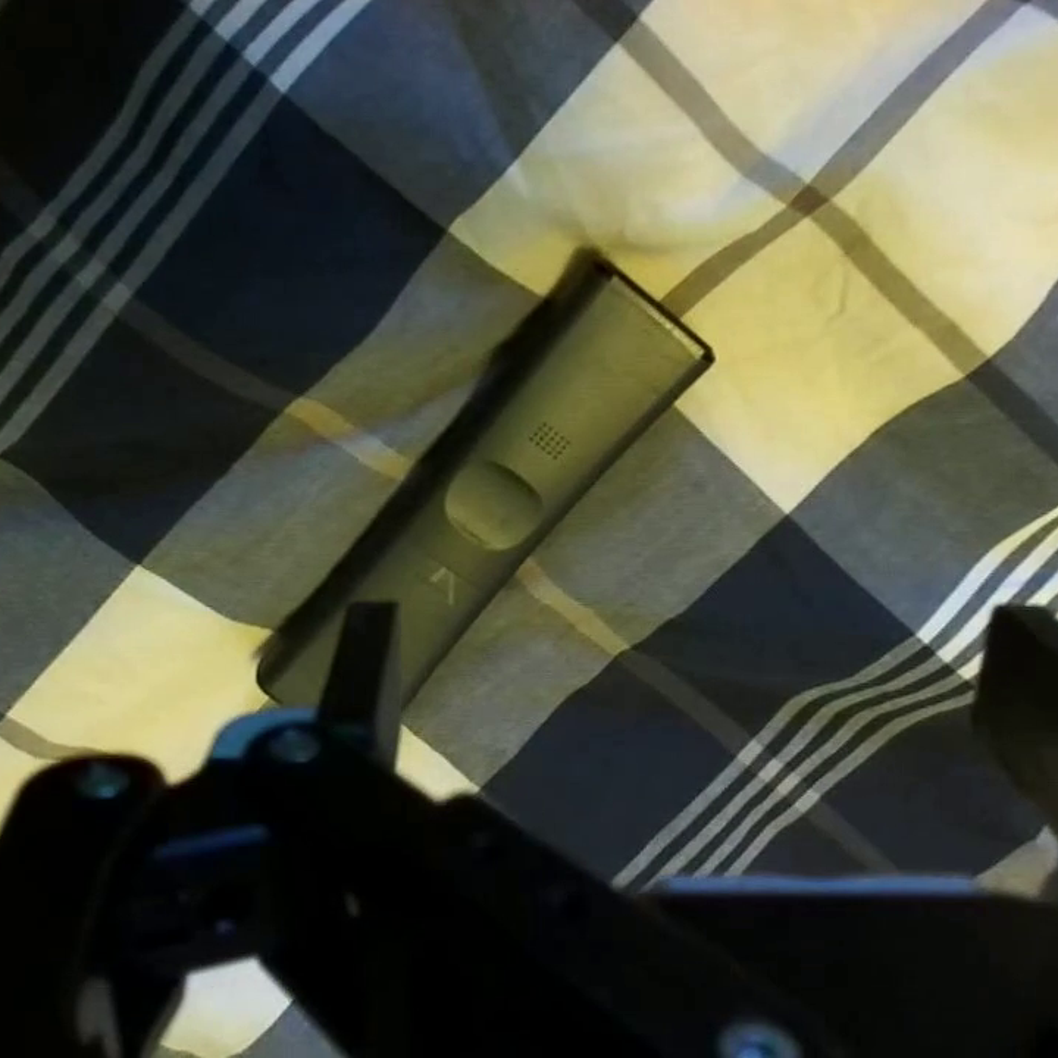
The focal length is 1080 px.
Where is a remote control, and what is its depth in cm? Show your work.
Location: (492, 500)
Edges: (420, 460), (527, 555)
Span in pixels = √((527 - 420)² + (555 - 460)²) = 143 px
Real span ≈ 4.6 cm
Depth = focal length × real span / span in pixels = 1080 × 4.6 / 143 = 34.7 cm
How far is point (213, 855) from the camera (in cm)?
11.1
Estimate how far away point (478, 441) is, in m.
0.338
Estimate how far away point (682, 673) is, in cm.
37.7
